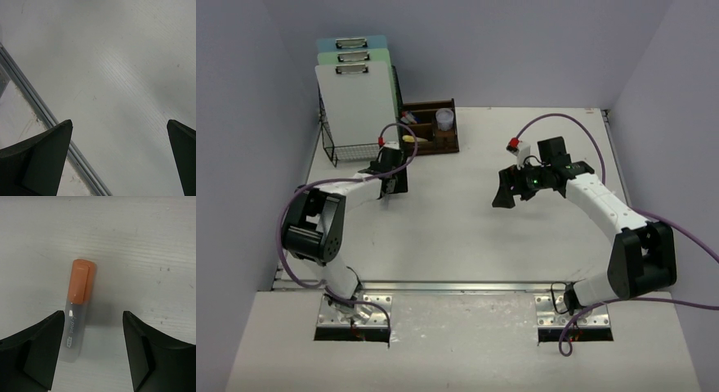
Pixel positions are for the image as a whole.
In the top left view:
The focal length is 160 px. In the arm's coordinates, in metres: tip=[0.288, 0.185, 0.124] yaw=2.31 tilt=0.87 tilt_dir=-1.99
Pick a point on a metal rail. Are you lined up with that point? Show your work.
Metal rail: at (27, 94)
Spot straight below the gripper: (154, 107)
Error right in the image: about -0.332 m
Error up in the image: about 0.017 m
Image right, in the arm's axes = (cos(yaw), sin(yaw)) = (cos(2.31), sin(2.31)) = (-0.674, 0.739)
Image up, in the arm's axes = (-sin(yaw), cos(yaw)) = (-0.739, -0.674)
Move = error right * image right + error up * image up = -0.332 * (-0.674, 0.739) + 0.017 * (-0.739, -0.674) = (0.211, -0.257) m
New position = tip + move = (0.288, 0.185) + (0.211, -0.257) = (0.499, -0.072) m
Length of the move = sqrt(0.211^2 + (-0.257)^2) = 0.333 m
Lined up (within 0.02 m)? 0.333 >= 0.02, so no
